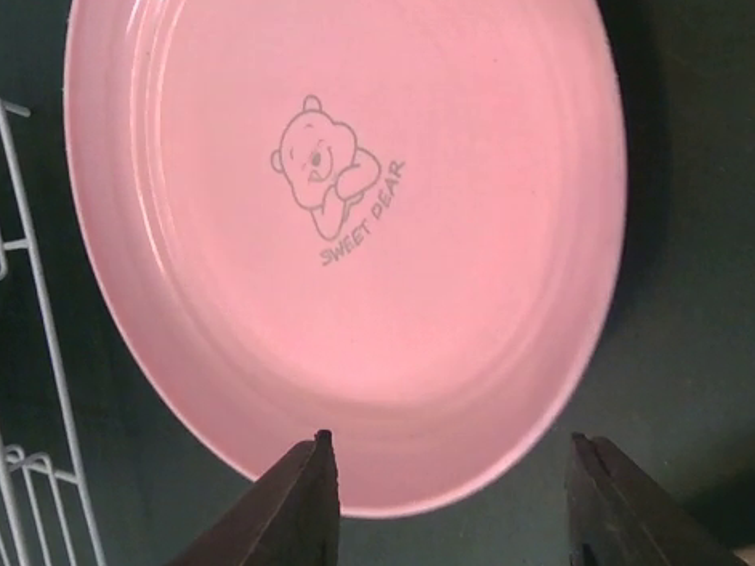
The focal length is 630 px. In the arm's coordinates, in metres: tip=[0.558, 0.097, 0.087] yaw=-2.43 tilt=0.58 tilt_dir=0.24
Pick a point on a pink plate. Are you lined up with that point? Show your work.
Pink plate: at (347, 145)
Spot straight below the gripper: (567, 362)
Error right in the image ≈ -0.076 m
Error up in the image ≈ 0.046 m
Image right, in the arm's axes = (cos(yaw), sin(yaw)) = (cos(-2.43), sin(-2.43)) = (-0.757, -0.653)
Image up, in the arm's axes = (-sin(yaw), cos(yaw)) = (0.653, -0.757)
Move = error right × image right + error up × image up = -0.076 × (-0.757, -0.653) + 0.046 × (0.653, -0.757) = (0.088, 0.015) m
Goal = tip + move = (0.558, 0.097) + (0.088, 0.015) = (0.646, 0.112) m
Distance to move = √(0.088² + 0.015²) = 0.089 m
Lined up (within 0.02 m)? 0.089 ≥ 0.02, so no
